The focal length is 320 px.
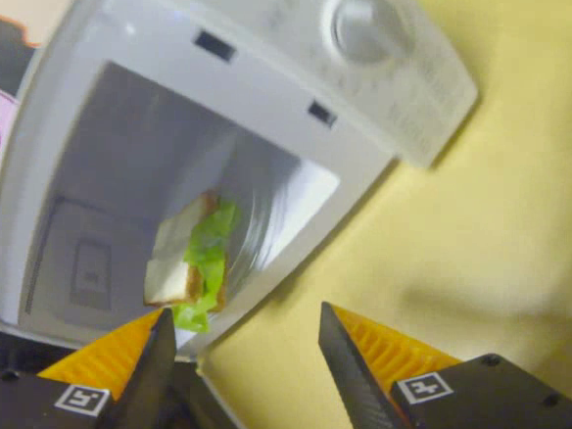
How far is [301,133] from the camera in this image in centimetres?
18.5

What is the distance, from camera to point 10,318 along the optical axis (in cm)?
18.2

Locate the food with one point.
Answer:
(190,259)

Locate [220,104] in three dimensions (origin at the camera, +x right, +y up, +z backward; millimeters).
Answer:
(-33, 66, -152)

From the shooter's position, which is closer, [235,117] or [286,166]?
[235,117]

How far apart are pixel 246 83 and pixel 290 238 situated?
0.141 m

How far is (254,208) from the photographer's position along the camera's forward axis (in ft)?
0.905

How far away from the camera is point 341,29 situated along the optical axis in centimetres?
11.3

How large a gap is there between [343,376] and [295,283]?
17.2cm

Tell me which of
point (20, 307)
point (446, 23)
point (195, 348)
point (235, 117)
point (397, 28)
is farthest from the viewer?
point (195, 348)

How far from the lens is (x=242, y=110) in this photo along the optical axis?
0.524 feet

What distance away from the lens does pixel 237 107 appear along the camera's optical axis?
15.7 centimetres

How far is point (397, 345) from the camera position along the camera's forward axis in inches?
4.22

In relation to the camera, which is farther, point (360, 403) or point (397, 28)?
point (397, 28)

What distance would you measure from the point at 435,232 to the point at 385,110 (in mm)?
105

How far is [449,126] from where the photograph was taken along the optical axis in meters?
0.190

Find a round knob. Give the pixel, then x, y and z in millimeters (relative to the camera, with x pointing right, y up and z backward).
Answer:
(364, 26), at (40, 94, -115)

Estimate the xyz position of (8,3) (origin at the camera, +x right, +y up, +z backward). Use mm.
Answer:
(-411, 358, -215)

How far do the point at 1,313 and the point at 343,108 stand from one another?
325 mm
